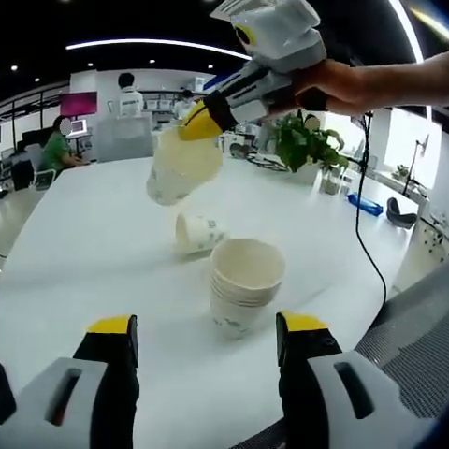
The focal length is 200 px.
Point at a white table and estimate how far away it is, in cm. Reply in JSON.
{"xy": [88, 253], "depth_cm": 33.3}
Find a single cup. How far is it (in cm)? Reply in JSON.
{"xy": [198, 234], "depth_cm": 31.7}
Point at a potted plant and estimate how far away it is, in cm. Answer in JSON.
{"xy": [308, 140], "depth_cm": 68.3}
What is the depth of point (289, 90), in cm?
13.9
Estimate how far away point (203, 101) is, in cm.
19.3
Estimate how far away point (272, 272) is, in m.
0.18
